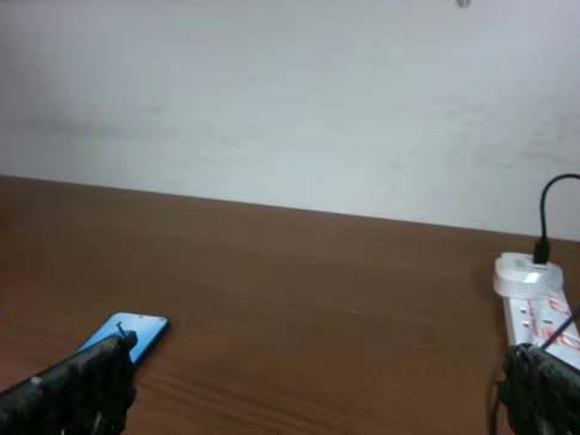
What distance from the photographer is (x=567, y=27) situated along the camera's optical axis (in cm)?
46.3

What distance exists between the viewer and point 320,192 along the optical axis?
0.70 m

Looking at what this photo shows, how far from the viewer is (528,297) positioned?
1.366 feet

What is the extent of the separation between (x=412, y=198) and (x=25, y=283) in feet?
1.93

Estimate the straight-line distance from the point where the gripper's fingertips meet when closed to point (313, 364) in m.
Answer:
0.33

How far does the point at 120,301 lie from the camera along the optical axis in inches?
20.46

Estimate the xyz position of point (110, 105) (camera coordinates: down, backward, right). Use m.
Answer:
(-0.216, -0.784, -0.345)

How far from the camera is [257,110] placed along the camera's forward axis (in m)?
0.67

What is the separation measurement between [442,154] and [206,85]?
41.3cm

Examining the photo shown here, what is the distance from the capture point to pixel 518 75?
1.656 ft

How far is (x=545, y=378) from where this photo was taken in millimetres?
74

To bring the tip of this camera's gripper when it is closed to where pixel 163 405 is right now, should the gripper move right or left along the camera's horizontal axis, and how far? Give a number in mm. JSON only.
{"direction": "left", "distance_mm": 124}

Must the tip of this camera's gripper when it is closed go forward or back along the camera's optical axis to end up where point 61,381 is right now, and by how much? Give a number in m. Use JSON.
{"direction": "back", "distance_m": 0.022}

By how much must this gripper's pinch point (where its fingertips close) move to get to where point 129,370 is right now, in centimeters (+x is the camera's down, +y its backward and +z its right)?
(0.2, -0.4, -4.6)

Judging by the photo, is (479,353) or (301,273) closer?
(479,353)

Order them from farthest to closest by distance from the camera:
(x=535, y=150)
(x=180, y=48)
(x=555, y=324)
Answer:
(x=180, y=48) > (x=535, y=150) > (x=555, y=324)

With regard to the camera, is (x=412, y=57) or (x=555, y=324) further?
(x=412, y=57)

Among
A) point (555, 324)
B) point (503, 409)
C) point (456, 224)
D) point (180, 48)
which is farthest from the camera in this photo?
point (180, 48)

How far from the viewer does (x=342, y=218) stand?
68.4cm

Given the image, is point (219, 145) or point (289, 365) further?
point (219, 145)

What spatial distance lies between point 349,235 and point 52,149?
69.1cm

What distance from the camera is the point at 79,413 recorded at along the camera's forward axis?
78 mm

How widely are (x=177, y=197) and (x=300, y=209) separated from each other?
0.849ft

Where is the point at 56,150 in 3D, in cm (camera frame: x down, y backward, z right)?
(-14.6, -89.2, -50.7)

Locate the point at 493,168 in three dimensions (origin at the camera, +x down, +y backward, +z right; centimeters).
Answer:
(-7.4, -57.0, 30.9)

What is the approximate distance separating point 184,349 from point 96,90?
1.900 ft

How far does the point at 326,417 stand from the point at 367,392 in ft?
0.15
